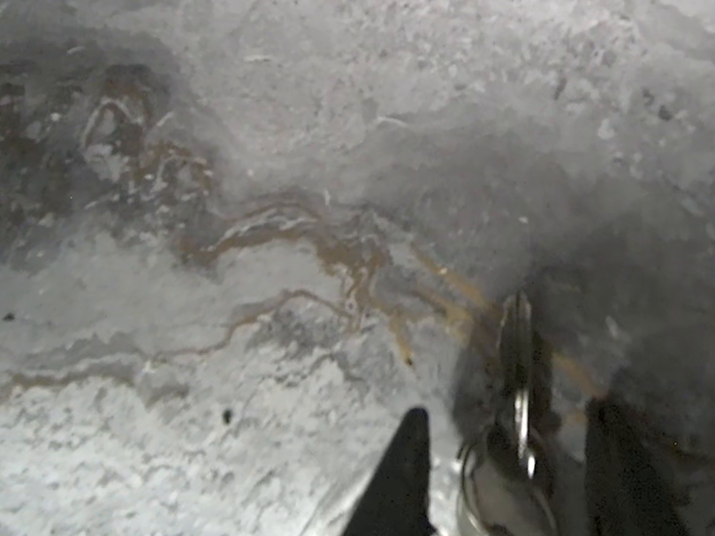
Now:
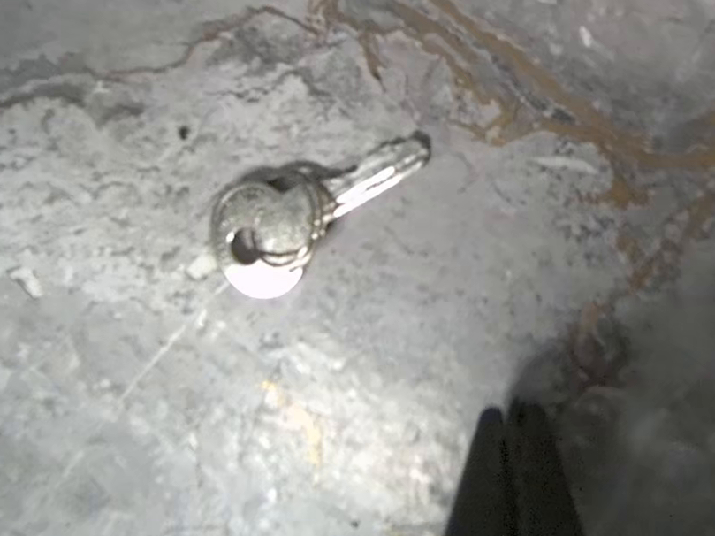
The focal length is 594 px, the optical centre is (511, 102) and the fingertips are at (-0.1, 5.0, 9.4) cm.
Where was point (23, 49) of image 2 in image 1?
[77, 328]
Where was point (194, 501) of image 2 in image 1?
out of view
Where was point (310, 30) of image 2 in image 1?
[343, 315]
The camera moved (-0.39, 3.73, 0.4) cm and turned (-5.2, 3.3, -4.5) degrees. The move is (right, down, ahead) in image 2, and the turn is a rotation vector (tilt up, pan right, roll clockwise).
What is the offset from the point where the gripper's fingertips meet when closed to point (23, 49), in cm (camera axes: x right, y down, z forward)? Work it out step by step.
Match in image 1: (77, 328)
Lens distortion: small, but non-square pixels can throw off triangulation
Depth by eye ≈ 12.4 cm
Right of the camera = (x - centre x) · depth / focal length = (23 - 511) · 12.4 / 594 = -10.2 cm
Down from the camera = (y - centre y) · depth / focal length = (49 - 102) · 12.4 / 594 = -1.1 cm
Offset = (right, down, depth) - fingertips = (-10.2, -1.1, 12.4) - (-0.1, 5.0, 9.4) = (-10.1, -6.1, 3.0) cm
Between the fingers? no
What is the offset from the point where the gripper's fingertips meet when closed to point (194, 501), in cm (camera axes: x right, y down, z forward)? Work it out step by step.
Match in image 1: out of view, so can't triangulate
Depth by eye ≈ 11.1 cm
Right of the camera ≈ -5.9 cm
Down from the camera ≈ 7.0 cm
Offset = (right, down, depth) - fingertips = (-5.9, 7.0, 11.1) - (-0.1, 5.0, 9.4) = (-5.8, 2.0, 1.7) cm
Between the fingers? no
